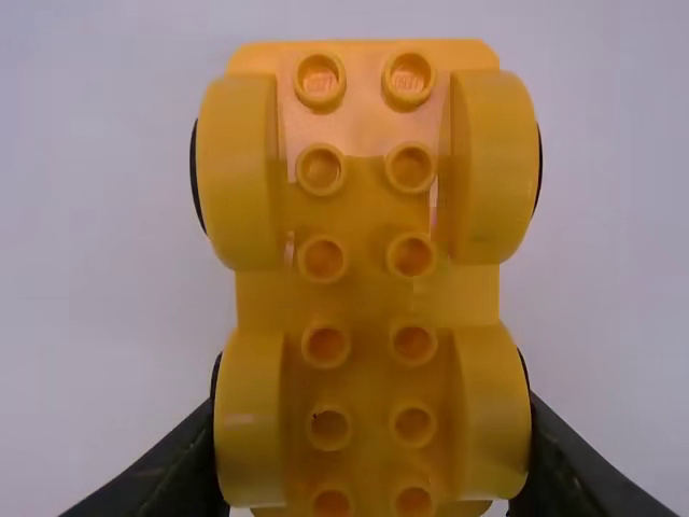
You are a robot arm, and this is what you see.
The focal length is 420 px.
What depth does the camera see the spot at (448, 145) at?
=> 7.0 cm
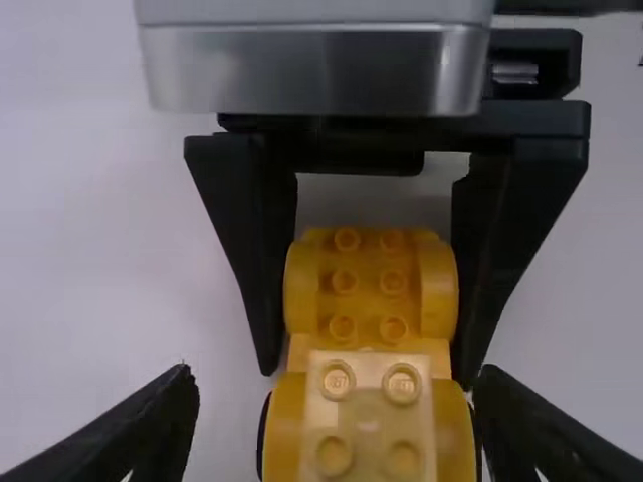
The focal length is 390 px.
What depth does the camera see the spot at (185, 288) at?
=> 16.3 cm
